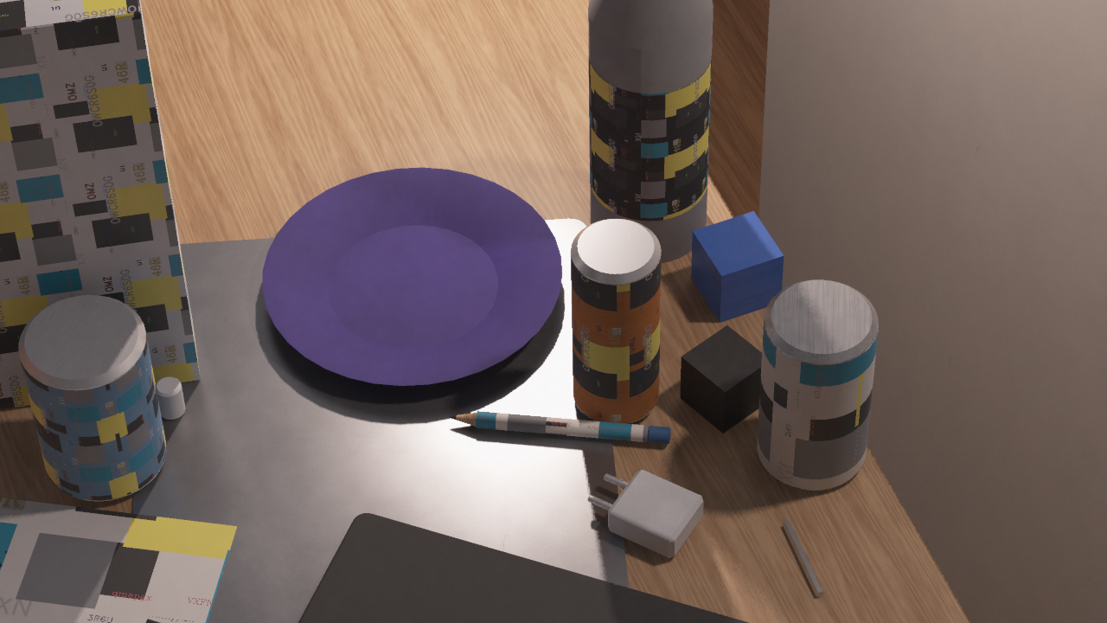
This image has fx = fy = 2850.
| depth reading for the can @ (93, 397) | 1.64 m |
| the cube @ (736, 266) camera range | 1.78 m |
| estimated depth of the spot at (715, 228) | 1.80 m |
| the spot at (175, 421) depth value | 1.76 m |
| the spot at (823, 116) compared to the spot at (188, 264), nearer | the spot at (188, 264) |
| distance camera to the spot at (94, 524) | 1.70 m |
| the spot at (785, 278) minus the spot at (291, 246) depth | 0.77 m |
